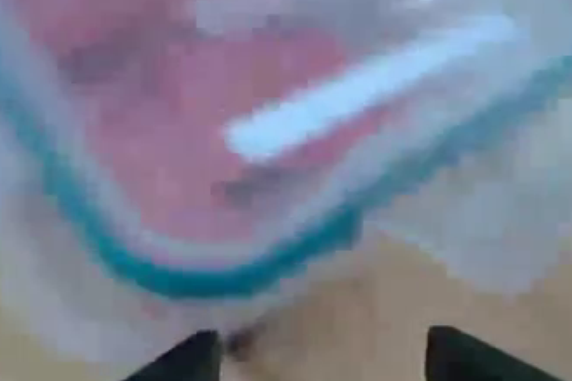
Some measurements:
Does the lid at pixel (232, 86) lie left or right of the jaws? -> left
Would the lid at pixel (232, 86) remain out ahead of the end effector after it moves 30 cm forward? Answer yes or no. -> no
